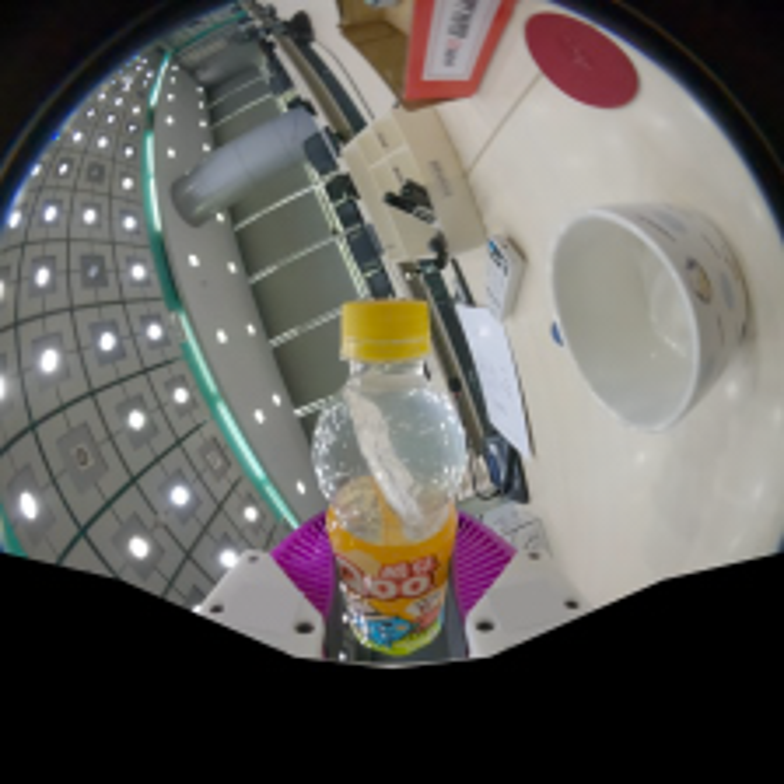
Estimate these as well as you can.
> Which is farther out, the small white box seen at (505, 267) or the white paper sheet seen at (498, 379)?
the white paper sheet
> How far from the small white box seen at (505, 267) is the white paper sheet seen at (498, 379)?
11.8 inches
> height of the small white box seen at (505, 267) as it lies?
I'd say 1.0 inches.
